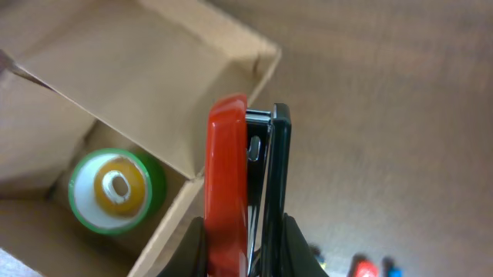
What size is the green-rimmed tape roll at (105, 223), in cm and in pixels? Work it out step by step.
Real size ≈ 8.8 cm
Edge pixels: (117, 148), (117, 234)
Size in the image = 234 - 148 = 86 px
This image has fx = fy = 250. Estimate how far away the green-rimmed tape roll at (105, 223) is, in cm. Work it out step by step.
Depth = focal length * real size / size in the image = 250 * 8.8 / 86 = 25.6 cm
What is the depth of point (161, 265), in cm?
30.4
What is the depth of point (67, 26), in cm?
23.8
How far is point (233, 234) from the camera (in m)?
0.071
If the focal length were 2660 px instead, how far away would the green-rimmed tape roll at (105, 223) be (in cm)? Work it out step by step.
Depth = focal length * real size / size in the image = 2660 * 8.8 / 86 = 272.2 cm
